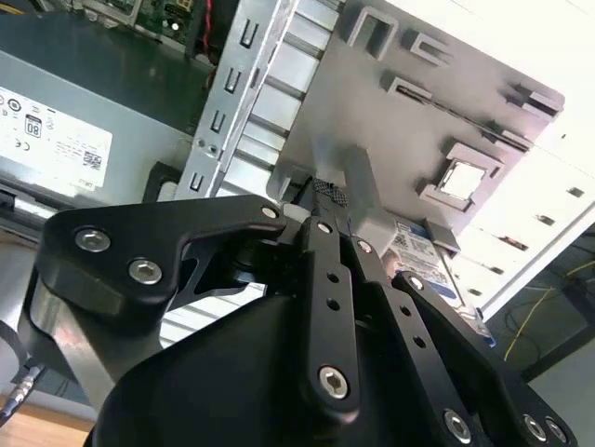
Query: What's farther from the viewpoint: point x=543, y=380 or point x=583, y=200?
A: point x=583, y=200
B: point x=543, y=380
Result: B: point x=543, y=380
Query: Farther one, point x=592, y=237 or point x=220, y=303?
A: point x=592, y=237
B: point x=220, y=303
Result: A: point x=592, y=237
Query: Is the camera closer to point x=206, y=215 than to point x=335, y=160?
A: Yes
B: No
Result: A: Yes
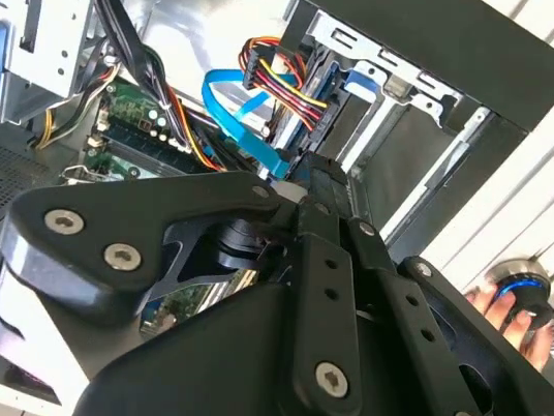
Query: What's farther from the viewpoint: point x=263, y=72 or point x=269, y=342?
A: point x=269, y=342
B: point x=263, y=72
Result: B: point x=263, y=72
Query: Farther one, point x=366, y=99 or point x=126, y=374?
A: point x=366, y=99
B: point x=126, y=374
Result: A: point x=366, y=99
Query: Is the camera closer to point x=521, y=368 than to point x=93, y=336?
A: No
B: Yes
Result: A: No
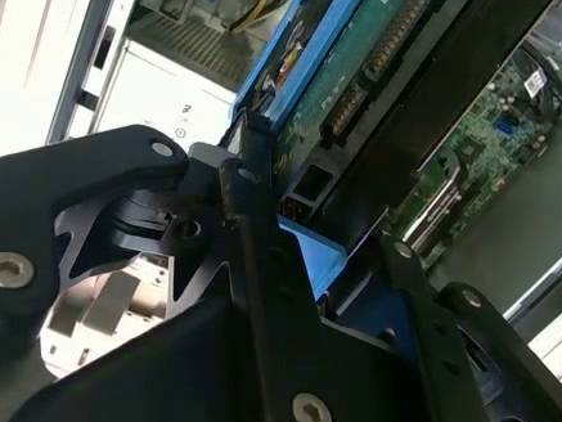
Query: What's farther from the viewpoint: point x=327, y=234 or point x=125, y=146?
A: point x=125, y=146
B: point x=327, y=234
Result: B: point x=327, y=234
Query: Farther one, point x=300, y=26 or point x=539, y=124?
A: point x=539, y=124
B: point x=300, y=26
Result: A: point x=539, y=124
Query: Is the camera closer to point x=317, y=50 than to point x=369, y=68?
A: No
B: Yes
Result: A: No
